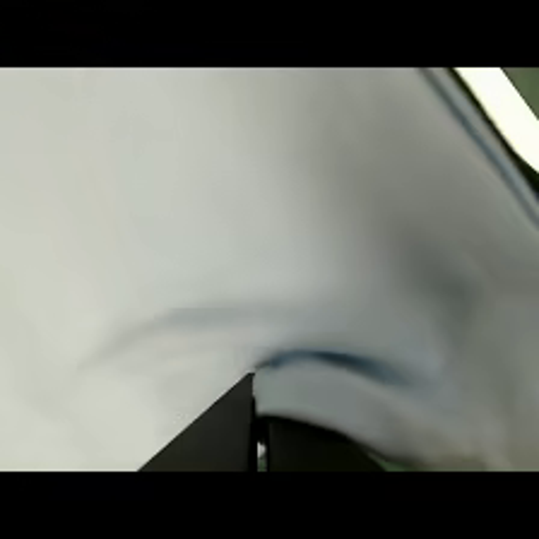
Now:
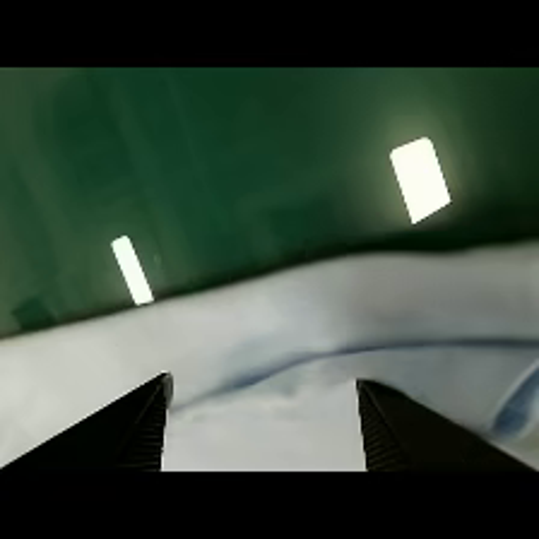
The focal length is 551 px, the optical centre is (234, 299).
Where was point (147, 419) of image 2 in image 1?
on the gripper
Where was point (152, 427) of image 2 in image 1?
on the gripper
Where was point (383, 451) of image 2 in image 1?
on the gripper
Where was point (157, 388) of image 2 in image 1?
on the gripper
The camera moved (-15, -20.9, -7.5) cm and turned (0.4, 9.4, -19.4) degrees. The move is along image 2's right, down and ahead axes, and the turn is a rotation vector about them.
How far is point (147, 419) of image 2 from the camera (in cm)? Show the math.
Same point in image 1: it moves with the camera, so can't triangulate
Estimated depth ≈ 17.0 cm
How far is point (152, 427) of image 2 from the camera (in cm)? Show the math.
Same point in image 1: it moves with the camera, so can't triangulate
Estimated depth ≈ 17.6 cm
